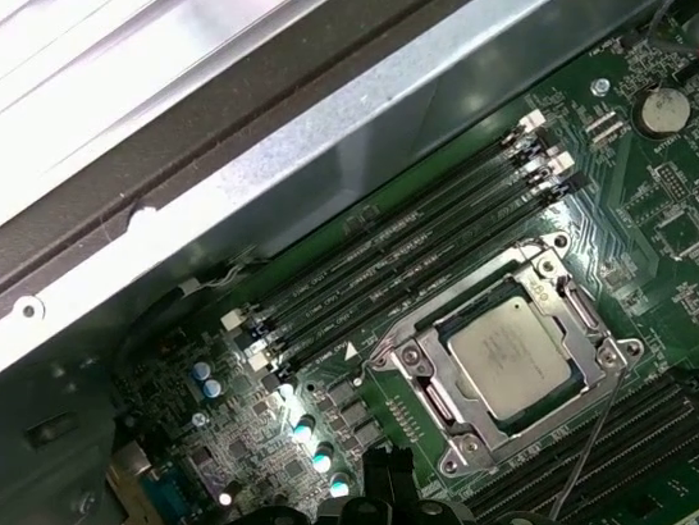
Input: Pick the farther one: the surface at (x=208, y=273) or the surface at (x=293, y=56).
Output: the surface at (x=208, y=273)
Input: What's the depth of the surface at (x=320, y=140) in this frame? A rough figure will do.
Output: 8 centimetres
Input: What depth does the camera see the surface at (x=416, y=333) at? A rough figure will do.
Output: 22 centimetres
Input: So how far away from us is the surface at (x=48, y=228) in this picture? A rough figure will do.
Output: 8 centimetres
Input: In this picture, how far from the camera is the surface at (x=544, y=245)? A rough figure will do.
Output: 22 centimetres
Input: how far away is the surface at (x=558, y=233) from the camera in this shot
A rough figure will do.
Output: 22 centimetres
